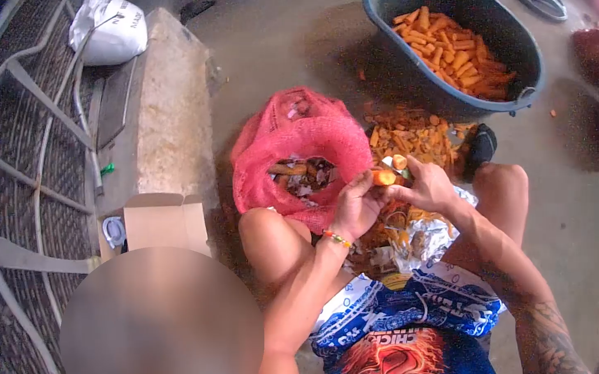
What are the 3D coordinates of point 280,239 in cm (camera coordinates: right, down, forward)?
(-3.8, 9.9, 47.4)

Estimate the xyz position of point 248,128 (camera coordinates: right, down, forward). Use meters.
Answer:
(-0.168, -0.186, 0.789)

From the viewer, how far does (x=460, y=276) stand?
1.305 feet

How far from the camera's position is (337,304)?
457mm

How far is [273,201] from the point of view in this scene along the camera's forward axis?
77.8 cm

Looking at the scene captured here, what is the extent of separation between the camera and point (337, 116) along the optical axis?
73.4 cm

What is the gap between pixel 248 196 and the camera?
2.569 feet

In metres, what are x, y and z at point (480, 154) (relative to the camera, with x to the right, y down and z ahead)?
(0.669, -0.131, 0.763)

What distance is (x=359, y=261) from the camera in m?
0.816

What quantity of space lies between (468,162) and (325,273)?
2.375 feet

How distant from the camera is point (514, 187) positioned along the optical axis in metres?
0.343

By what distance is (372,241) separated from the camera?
0.789 metres

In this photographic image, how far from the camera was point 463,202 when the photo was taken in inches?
14.89

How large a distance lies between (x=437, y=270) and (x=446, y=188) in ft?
0.651

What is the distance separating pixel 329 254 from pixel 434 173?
24.6 centimetres
